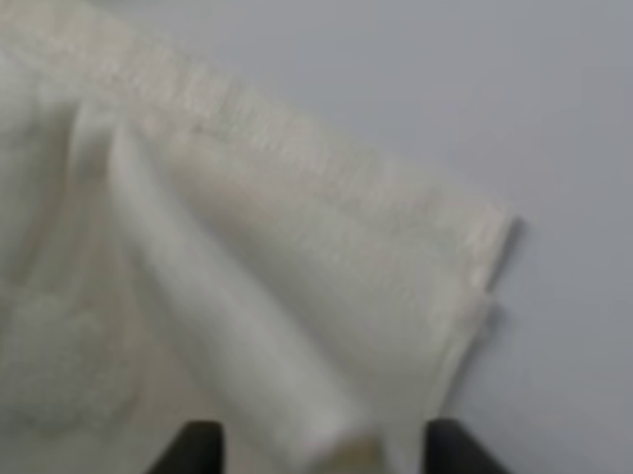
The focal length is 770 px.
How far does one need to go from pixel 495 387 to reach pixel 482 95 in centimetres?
7.7

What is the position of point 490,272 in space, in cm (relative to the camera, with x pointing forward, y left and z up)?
(20.3, -4.5, -0.9)

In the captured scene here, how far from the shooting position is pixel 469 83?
0.691 ft

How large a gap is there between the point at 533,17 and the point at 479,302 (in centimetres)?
8.1

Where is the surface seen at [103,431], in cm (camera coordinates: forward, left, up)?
(17.7, 4.9, -4.5)

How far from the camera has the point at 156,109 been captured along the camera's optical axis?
19.2 centimetres

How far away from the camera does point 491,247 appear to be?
0.670 feet

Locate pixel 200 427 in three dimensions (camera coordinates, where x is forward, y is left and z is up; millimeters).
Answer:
(113, 17, -28)

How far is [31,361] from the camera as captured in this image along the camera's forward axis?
0.575ft

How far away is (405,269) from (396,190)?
2.1 centimetres

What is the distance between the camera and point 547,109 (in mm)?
214

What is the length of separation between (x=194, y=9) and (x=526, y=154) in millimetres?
95

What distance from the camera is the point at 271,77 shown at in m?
0.199

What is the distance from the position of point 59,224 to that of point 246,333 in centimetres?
5.2

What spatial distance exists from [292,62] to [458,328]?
0.081 metres

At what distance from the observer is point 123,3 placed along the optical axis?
195 mm

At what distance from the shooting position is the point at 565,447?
0.654 feet

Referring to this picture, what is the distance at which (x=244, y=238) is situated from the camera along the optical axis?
19.0 centimetres
